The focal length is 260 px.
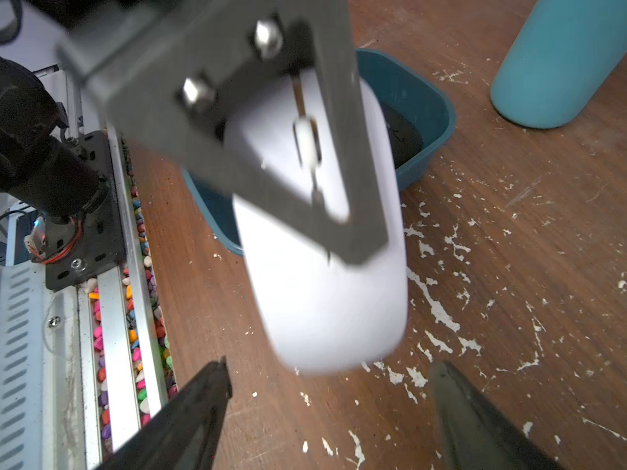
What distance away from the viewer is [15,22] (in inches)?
4.85

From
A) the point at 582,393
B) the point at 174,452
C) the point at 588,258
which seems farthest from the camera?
the point at 588,258

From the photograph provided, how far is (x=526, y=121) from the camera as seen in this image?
287 mm

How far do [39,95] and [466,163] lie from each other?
0.400m

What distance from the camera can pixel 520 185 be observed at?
26.8 centimetres

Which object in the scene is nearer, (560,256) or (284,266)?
(284,266)

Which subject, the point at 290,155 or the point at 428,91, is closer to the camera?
the point at 290,155

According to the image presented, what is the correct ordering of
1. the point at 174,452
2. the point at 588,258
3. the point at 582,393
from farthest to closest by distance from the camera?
1. the point at 588,258
2. the point at 582,393
3. the point at 174,452

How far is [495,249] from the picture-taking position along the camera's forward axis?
0.791ft

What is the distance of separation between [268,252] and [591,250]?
0.308m

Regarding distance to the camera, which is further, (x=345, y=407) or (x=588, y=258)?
(x=588, y=258)

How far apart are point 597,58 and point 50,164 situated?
1.676 feet

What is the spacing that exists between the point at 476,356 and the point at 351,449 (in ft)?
0.382

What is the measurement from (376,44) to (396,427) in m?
0.456

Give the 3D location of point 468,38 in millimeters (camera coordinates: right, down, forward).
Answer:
(235, -277, 384)

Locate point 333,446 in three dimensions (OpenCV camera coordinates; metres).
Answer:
(0.015, 0.142, 0.192)

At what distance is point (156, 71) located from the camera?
0.196ft

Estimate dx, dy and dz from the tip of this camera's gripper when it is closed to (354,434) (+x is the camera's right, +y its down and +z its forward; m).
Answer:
(0.026, 0.087, 0.098)

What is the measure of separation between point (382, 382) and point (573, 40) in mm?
318

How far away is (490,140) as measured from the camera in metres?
0.296

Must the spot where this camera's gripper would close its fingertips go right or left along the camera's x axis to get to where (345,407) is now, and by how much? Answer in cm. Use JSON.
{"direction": "right", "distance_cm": 2.0}

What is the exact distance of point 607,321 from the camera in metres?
0.206

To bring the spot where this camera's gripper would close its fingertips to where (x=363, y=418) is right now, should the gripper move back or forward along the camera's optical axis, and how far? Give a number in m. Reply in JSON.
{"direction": "forward", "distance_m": 0.101}

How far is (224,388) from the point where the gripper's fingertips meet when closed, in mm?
37

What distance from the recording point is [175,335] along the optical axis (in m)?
0.239

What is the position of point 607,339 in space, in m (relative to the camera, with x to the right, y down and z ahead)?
(0.234, 0.078, 0.201)

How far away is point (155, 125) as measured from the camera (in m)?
0.063
